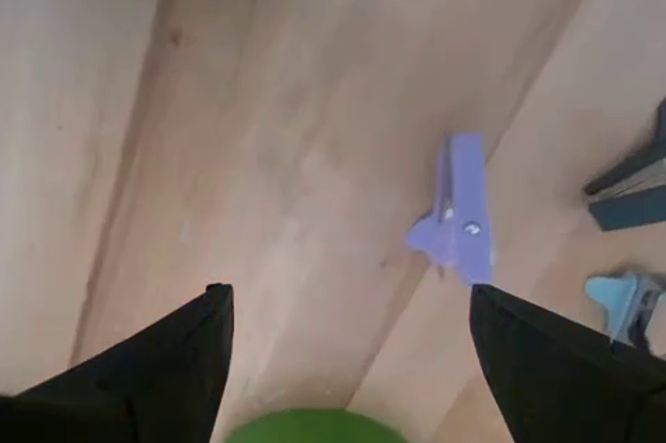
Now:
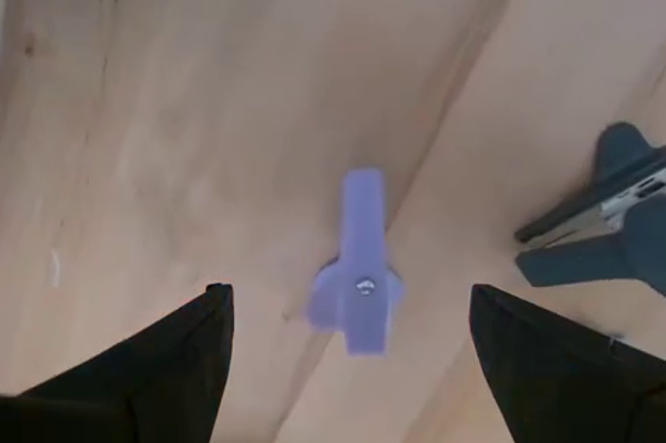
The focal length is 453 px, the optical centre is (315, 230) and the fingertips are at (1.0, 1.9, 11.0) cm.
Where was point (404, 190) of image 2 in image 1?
[490, 152]
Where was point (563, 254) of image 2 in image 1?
[632, 201]
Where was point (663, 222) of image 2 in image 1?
out of view
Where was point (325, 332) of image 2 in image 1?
[414, 278]
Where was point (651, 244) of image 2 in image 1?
out of view
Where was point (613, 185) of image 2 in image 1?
out of view
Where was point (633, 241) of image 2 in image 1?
out of view
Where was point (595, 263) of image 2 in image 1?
[662, 207]
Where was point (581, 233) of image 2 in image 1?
[647, 183]
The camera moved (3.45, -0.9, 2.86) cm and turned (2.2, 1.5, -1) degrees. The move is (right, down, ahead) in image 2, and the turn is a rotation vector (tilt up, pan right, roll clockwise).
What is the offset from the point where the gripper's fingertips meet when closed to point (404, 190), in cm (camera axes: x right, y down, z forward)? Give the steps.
Same point in image 1: (490, 152)
Lens distortion: small
Corrected for the turn = (490, 152) rotated by (-2.2, -1.5, 1) degrees = (477, 173)
Shift in x = 477 - 404 = 73 px
Pixels from centre = 477 - 315 = 162 px
Depth = (focal length · move right - pixels from centre · move ahead) / shift = (453 · 3.45 - 162 · 2.86) / 73 = (1562.85 - 463.32) / 73 = 1099.53 / 73 = 15.1 cm
Right of the camera = (x - centre x) · depth / focal length = (404 - 315) · 15.1 / 453 = 3.0 cm
Down from the camera = (y - centre y) · depth / focal length = (190 - 230) · 15.1 / 453 = -1.3 cm
From the fingertips = (right, down, depth) - fingertips = (3.0, -1.3, 15.1) - (1.0, 1.9, 11.0) = (2.0, -3.2, 4.1) cm
Would the fingertips close on that exact spot? no
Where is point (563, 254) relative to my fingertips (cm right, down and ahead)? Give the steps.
Same point in image 1: (632, 201)
Lens distortion: small
Corrected for the turn = (632, 201) rotated by (-2.2, -1.5, 1) degrees = (614, 224)
Shift in x = 614 - 563 = 51 px
Pixels from centre = 614 - 315 = 299 px
Depth = (focal length · move right - pixels from centre · move ahead) / shift = (453 · 3.45 - 299 · 2.86) / 51 = (1562.85 - 855.14) / 51 = 707.71 / 51 = 13.9 cm
Right of the camera = (x - centre x) · depth / focal length = (563 - 315) · 13.9 / 453 = 7.6 cm
Down from the camera = (y - centre y) · depth / focal length = (254 - 230) · 13.9 / 453 = 0.7 cm
From the fingertips = (right, down, depth) - fingertips = (7.6, 0.7, 13.9) - (1.0, 1.9, 11.0) = (6.6, -1.2, 2.9) cm
Would the fingertips close on that exact spot? no
